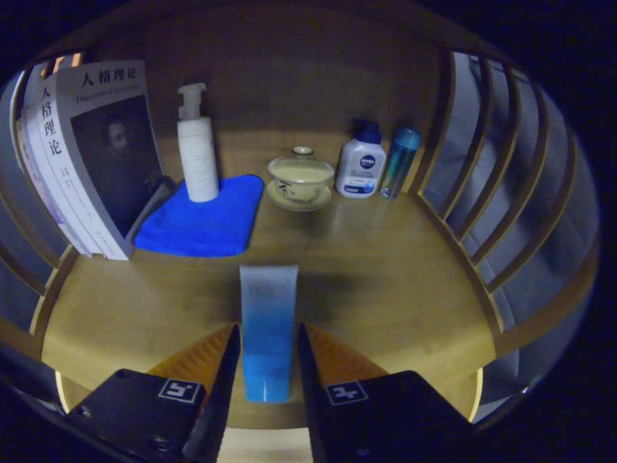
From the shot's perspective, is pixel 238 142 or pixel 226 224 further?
pixel 238 142

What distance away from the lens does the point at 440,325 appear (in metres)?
0.17

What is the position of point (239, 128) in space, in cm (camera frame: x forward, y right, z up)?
(25.0, -8.5, 15.7)

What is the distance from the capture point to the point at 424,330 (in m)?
0.17

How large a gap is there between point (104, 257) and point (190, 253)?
0.12 m

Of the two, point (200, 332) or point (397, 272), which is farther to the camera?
point (397, 272)

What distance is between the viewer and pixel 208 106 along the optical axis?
0.22 meters

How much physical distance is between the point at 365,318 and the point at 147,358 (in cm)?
19.5

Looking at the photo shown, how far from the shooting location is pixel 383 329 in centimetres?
17.1

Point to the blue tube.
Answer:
(269, 325)

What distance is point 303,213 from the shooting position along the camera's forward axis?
284 mm

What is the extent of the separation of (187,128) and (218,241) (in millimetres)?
157

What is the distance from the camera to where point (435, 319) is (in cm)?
17.9

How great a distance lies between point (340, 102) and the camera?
240 millimetres

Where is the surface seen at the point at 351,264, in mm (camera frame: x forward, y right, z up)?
(227, 46, -39)

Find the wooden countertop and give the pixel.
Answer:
(379, 291)

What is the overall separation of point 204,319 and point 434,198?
363 millimetres

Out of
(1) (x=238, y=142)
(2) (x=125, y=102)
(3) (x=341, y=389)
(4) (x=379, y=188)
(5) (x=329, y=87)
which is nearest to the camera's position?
(3) (x=341, y=389)

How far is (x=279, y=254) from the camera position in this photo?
22.6cm
